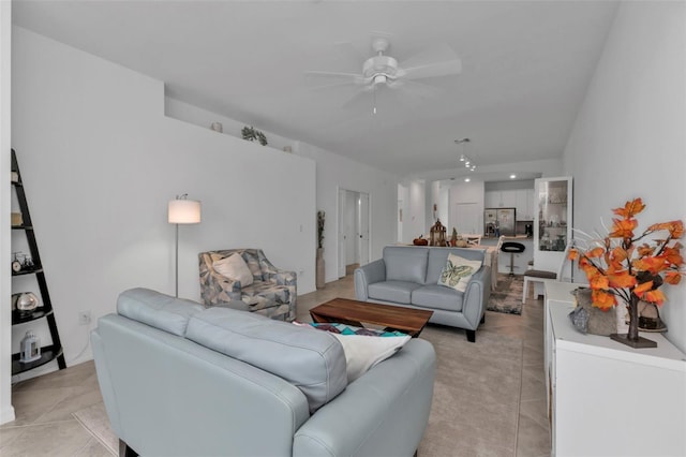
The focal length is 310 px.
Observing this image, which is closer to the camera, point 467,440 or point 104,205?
point 467,440

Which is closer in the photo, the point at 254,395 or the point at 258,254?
the point at 254,395

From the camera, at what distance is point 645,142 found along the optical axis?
5.20 feet

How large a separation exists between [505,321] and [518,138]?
3285 mm

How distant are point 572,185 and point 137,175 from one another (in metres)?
5.72

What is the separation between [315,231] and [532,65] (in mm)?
4032

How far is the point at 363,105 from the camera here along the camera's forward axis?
3.97 metres

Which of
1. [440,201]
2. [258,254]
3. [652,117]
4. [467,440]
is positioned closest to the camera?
[652,117]

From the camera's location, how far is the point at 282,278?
3916 millimetres

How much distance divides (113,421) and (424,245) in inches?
170

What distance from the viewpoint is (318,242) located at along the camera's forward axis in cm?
607

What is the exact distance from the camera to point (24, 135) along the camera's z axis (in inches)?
99.0

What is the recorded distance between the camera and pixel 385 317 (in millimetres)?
2789

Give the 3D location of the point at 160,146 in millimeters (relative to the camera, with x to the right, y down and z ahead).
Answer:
(-1989, -892, 3402)

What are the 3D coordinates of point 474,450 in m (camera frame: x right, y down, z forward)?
(0.72, 1.22, 1.72)

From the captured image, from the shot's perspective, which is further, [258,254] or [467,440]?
[258,254]

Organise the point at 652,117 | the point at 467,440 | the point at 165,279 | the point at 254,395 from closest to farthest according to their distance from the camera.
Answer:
the point at 254,395
the point at 652,117
the point at 467,440
the point at 165,279

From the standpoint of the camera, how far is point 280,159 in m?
4.95

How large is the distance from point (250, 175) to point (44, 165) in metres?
2.21

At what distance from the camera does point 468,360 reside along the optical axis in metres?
2.81

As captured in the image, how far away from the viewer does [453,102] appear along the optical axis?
12.6ft

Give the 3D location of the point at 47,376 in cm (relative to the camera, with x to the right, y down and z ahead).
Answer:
(-244, 122, 259)

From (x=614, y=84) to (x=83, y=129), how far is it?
14.3ft
